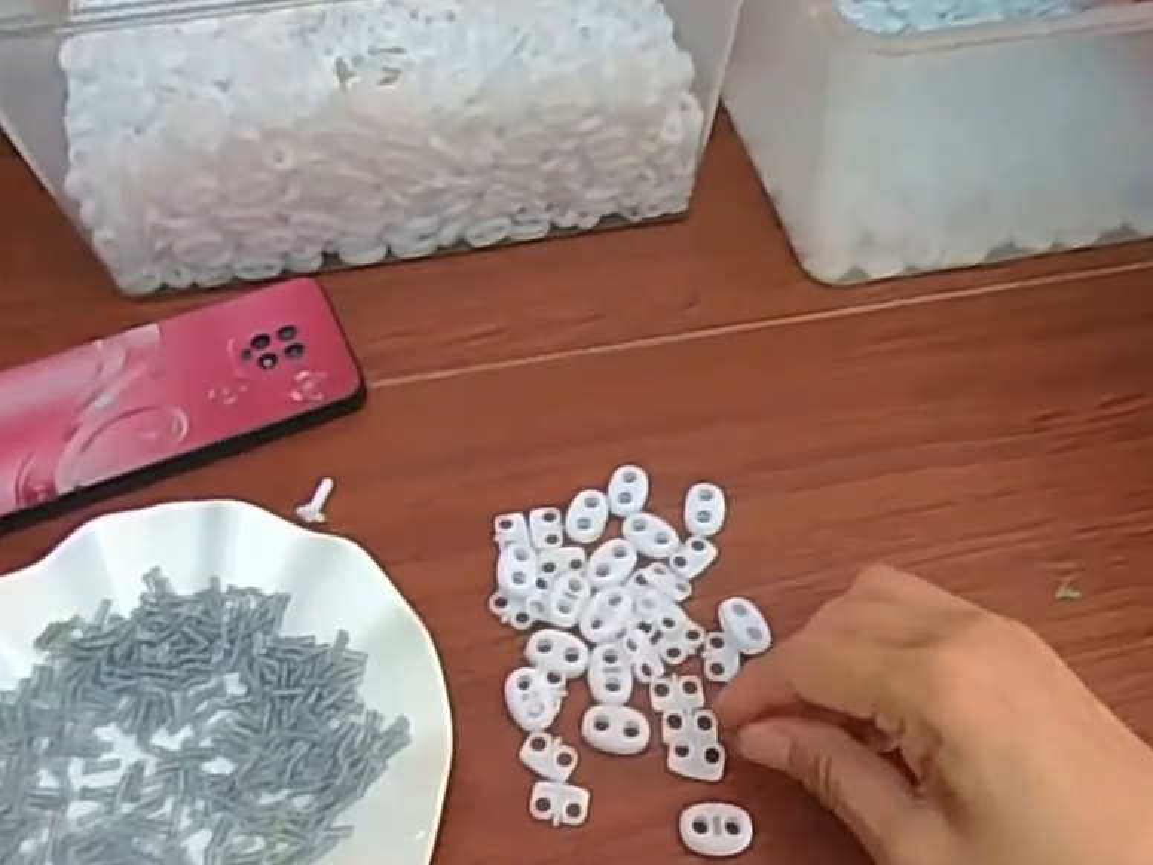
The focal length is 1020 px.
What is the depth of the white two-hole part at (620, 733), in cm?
34.5
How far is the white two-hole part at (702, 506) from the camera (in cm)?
39.7
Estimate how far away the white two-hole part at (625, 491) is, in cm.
40.2
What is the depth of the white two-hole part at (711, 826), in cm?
32.7
